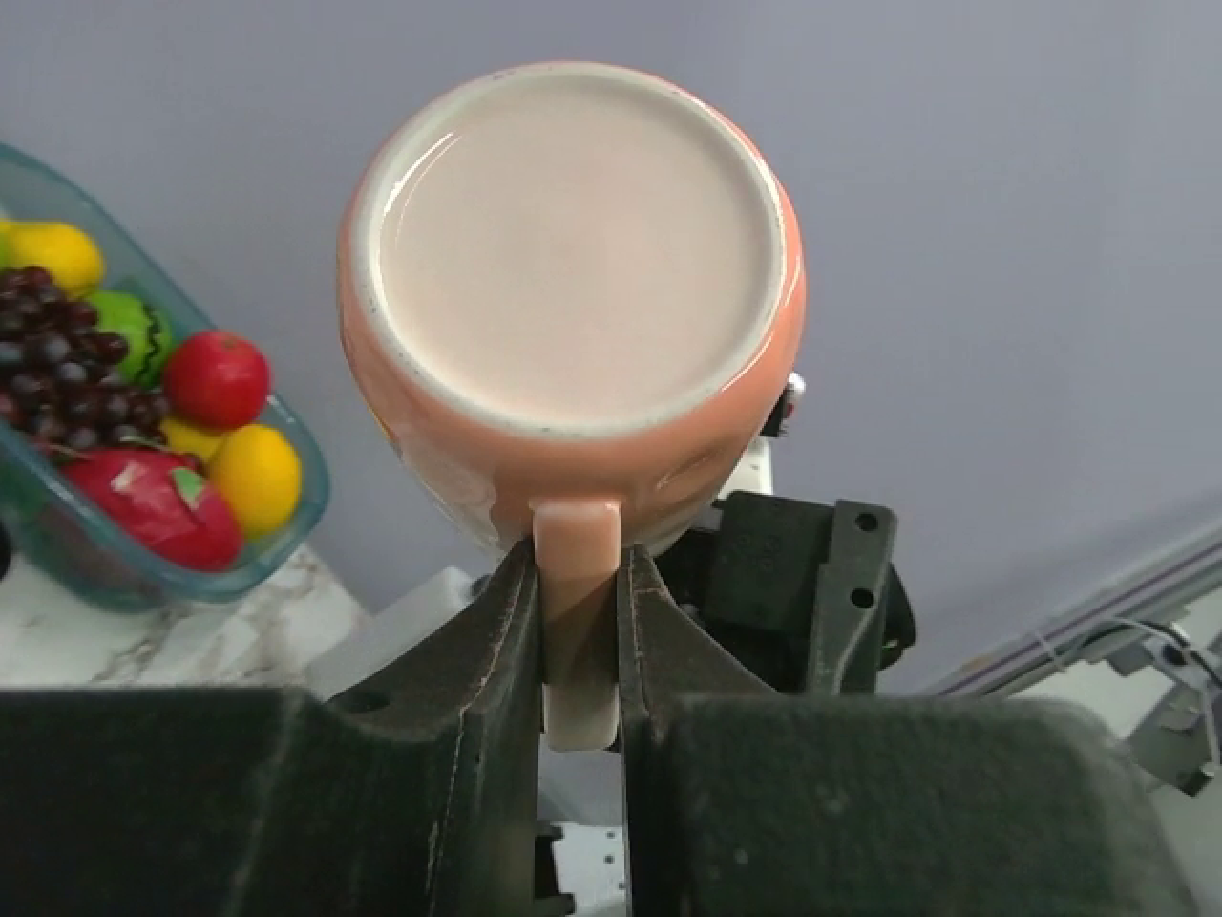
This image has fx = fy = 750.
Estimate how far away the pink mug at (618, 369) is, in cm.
13.2
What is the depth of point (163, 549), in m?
0.478
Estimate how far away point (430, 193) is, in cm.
12.7
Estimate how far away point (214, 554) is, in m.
0.511
